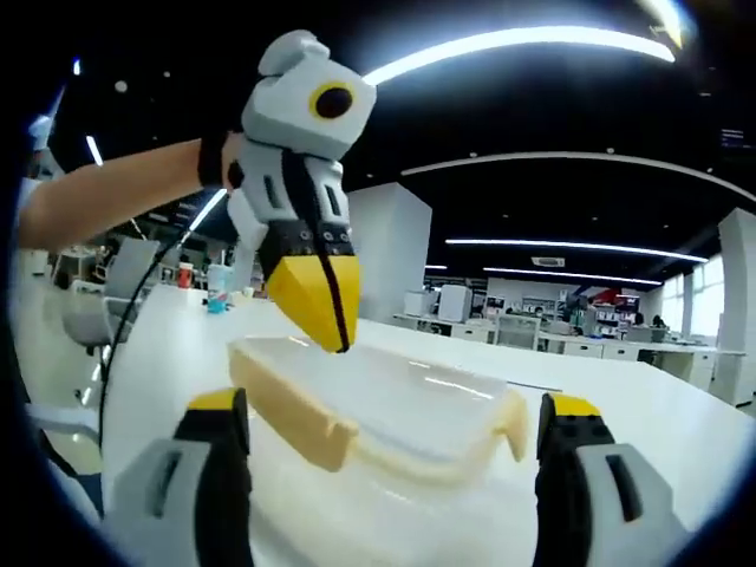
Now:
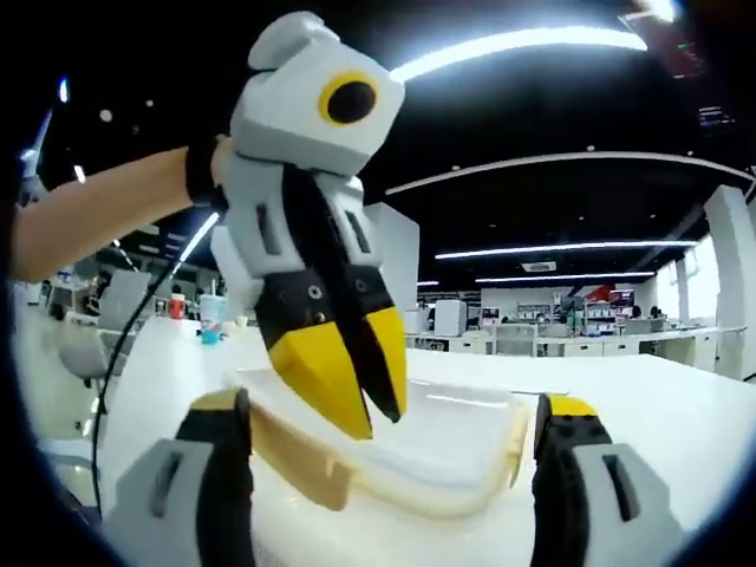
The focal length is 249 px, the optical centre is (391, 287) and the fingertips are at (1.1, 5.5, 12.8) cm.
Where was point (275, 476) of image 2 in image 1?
[275, 436]
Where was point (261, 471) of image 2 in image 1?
[261, 433]
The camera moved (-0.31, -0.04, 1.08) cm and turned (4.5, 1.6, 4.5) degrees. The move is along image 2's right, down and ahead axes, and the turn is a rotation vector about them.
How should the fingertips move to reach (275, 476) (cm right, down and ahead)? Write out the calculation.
Match in image 1: (275, 436)
Lens distortion: too large to triangulate
Estimated depth ≈ 13.3 cm
Right of the camera ≈ -8.9 cm
Down from the camera ≈ 14.5 cm
From the fingertips = (right, down, depth) - fingertips = (-8.9, 14.5, 13.3) - (1.1, 5.5, 12.8) = (-10.0, 9.0, 0.5) cm
Between the fingers? no
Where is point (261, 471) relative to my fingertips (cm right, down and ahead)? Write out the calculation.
Match in image 1: (261, 433)
Lens distortion: too large to triangulate
Estimated depth ≈ 13.4 cm
Right of the camera ≈ -10.2 cm
Down from the camera ≈ 14.5 cm
From the fingertips = (right, down, depth) - fingertips = (-10.2, 14.5, 13.4) - (1.1, 5.5, 12.8) = (-11.3, 9.0, 0.6) cm
Between the fingers? no
